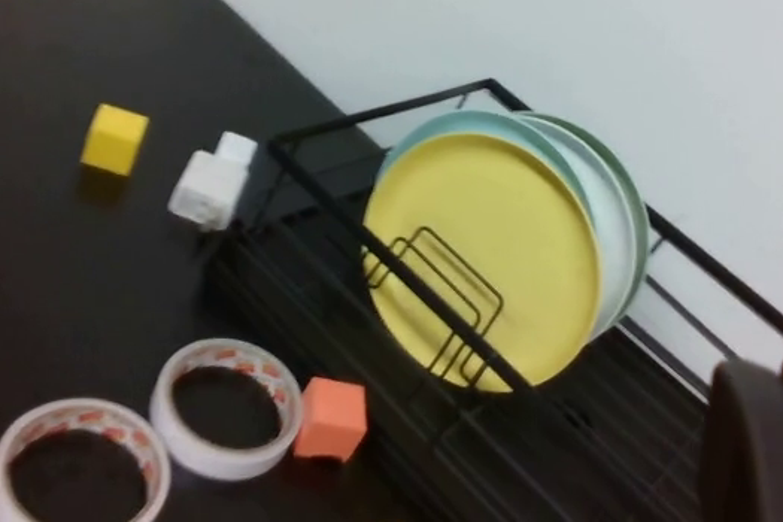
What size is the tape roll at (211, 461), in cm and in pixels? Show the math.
True size ≈ 8.9 cm
Opposite edges: (160, 376), (291, 442)
Size in pixels = √((291 - 160)² + (442 - 376)²) = 147 px
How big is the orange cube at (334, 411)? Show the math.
True size ≈ 4.6 cm
Opposite edges: (327, 455), (340, 382)
Size in pixels = √((340 - 327)² + (455 - 382)²) = 74 px
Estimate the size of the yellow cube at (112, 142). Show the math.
True size ≈ 4.7 cm
Opposite edges: (104, 168), (123, 110)
Size in pixels = √((123 - 104)² + (168 - 110)²) = 61 px
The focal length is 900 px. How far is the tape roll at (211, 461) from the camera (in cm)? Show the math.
Distance from the camera = focal length · true size / size in pixels = 900 · 8.9 / 147 = 54.5 cm
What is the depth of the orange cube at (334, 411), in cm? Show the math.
Distance from the camera = focal length · true size / size in pixels = 900 · 4.6 / 74 = 55.9 cm
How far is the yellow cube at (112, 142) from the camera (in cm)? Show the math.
Distance from the camera = focal length · true size / size in pixels = 900 · 4.7 / 61 = 69.3 cm
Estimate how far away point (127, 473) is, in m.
0.520
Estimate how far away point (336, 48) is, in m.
0.959
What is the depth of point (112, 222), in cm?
65.7
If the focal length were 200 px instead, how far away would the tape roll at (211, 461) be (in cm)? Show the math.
Distance from the camera = focal length · true size / size in pixels = 200 · 8.9 / 147 = 12.1 cm
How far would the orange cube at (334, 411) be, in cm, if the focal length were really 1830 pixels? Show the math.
Distance from the camera = focal length · true size / size in pixels = 1830 · 4.6 / 74 = 113.8 cm
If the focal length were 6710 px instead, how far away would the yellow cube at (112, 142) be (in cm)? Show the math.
Distance from the camera = focal length · true size / size in pixels = 6710 · 4.7 / 61 = 517.0 cm
